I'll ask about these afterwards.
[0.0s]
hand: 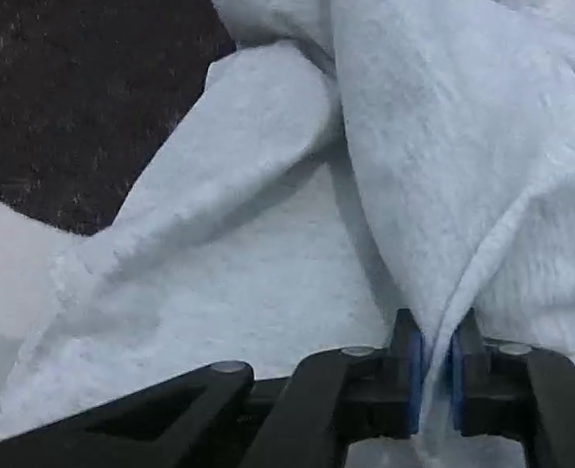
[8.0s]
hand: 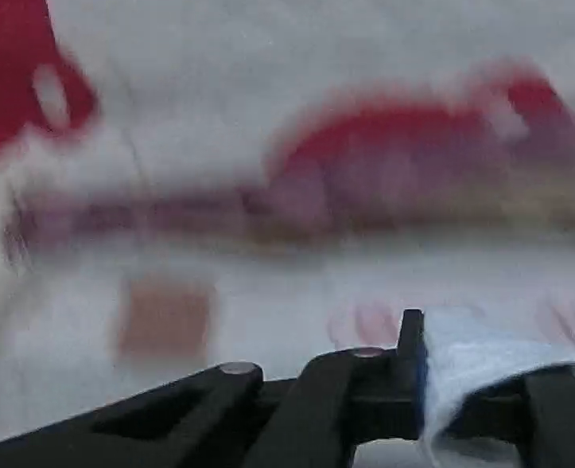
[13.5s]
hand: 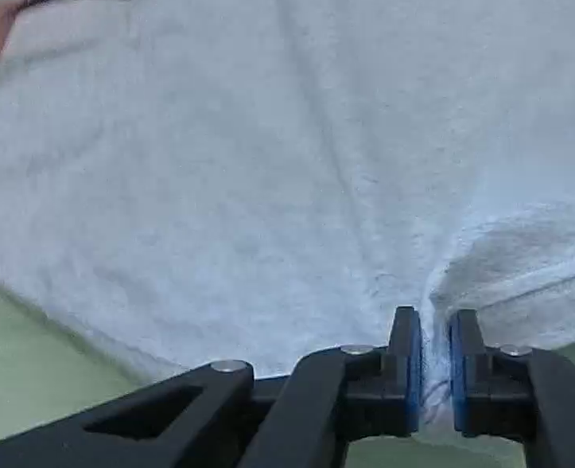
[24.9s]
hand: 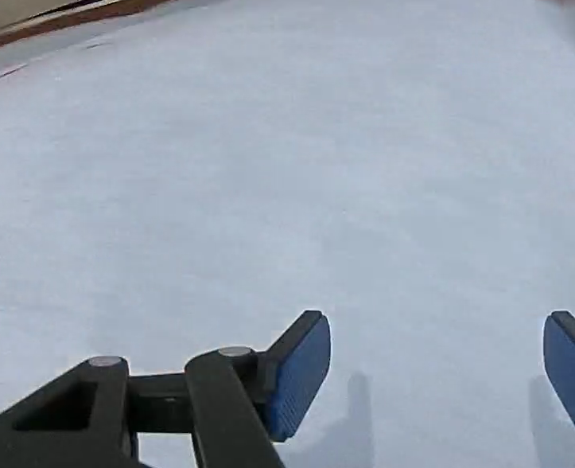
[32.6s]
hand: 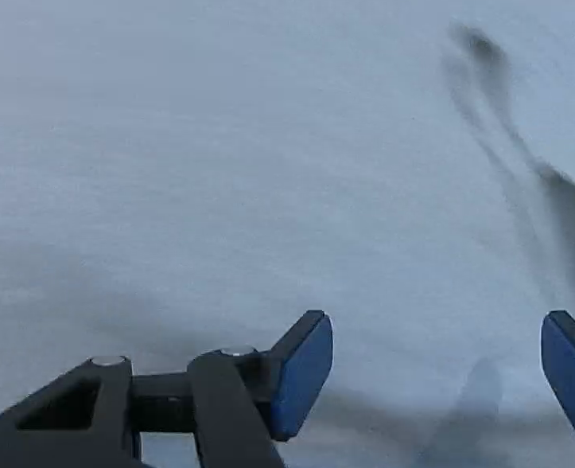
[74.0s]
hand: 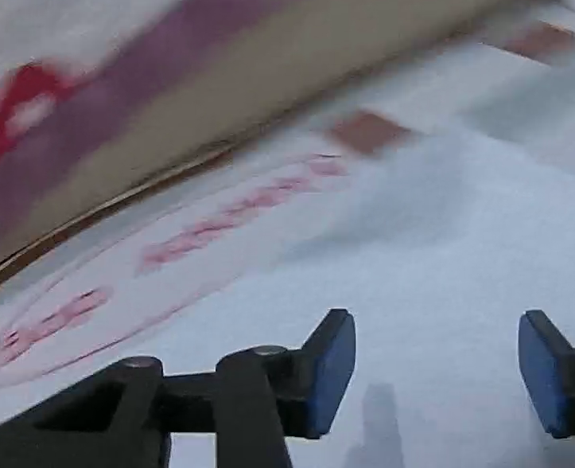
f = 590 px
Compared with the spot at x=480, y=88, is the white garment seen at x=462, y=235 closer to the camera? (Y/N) Y.
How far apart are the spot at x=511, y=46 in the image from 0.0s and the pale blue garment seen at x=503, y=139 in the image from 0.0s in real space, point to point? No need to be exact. Around 41 millimetres.
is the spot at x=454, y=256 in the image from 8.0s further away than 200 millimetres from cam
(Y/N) Y.
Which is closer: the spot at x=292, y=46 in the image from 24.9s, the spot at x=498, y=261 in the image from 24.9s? The spot at x=498, y=261 in the image from 24.9s.
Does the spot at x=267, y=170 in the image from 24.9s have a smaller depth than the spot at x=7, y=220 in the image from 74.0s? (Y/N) Y.
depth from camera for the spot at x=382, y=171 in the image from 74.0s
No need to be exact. Around 387 millimetres.
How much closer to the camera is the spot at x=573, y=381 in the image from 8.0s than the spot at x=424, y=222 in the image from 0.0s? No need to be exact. 57 millimetres.
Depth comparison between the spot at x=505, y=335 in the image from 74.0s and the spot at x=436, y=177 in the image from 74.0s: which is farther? The spot at x=436, y=177 in the image from 74.0s.
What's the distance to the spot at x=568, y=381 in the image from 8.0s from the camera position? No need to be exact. Around 86 millimetres.
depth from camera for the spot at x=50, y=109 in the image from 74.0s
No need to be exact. Around 390 millimetres.
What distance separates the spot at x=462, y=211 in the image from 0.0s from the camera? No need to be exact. Around 143 millimetres.
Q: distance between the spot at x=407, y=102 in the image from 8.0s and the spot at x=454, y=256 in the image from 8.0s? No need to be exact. Around 121 millimetres.
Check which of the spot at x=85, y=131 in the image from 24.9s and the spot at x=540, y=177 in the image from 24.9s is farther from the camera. The spot at x=85, y=131 in the image from 24.9s.
